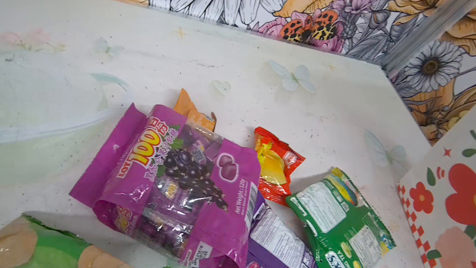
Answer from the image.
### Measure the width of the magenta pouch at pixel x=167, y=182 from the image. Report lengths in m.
My estimate is 0.17 m.

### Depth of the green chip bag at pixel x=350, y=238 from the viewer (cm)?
That's 32 cm.

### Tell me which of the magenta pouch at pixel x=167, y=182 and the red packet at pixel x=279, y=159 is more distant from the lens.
The red packet is the more distant one.

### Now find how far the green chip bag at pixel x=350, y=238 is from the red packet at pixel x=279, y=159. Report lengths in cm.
About 13 cm.

